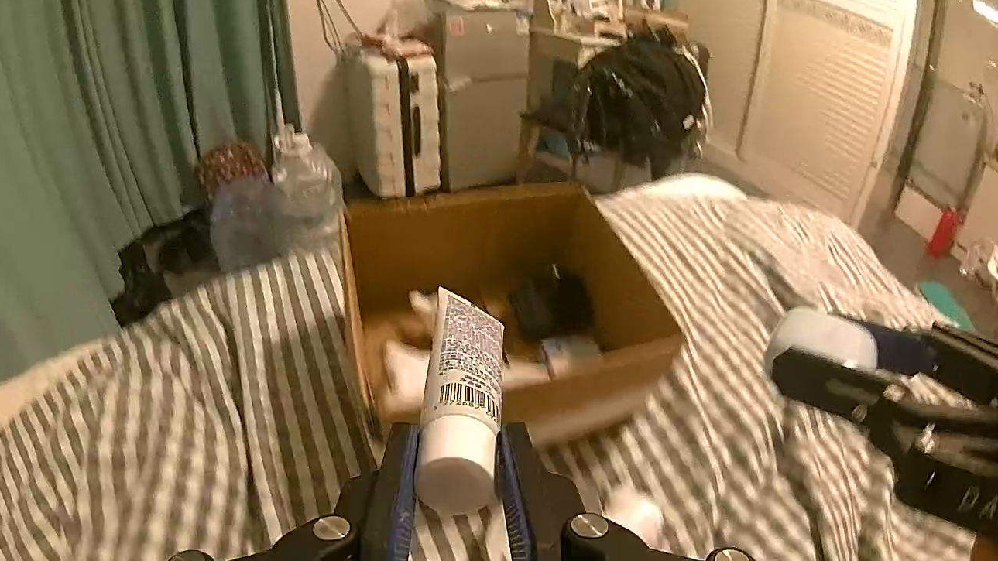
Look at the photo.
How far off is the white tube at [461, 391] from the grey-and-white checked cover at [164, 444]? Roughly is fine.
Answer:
~24 centimetres
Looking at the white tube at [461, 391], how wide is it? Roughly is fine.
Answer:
~2 centimetres
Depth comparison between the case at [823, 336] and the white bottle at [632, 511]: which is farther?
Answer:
the white bottle
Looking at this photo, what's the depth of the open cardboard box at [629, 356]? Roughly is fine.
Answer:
~28 centimetres
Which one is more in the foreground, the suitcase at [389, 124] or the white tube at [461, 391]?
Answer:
the white tube
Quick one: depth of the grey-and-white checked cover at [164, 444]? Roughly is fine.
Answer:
~25 centimetres
